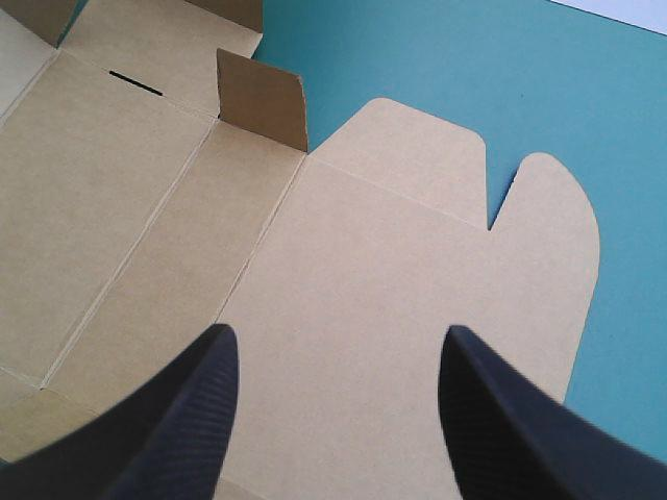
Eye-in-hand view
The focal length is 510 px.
* **measured depth of point (388, 406):** 408 millimetres
* **measured depth of point (535, 98):** 528 millimetres
* **measured depth of point (390, 143):** 503 millimetres
* **measured depth of point (618, 447):** 73 millimetres
* **measured depth of point (145, 282):** 434 millimetres
* **measured depth of point (298, 255):** 451 millimetres
* **point (617, 271) observed depth:** 460 millimetres
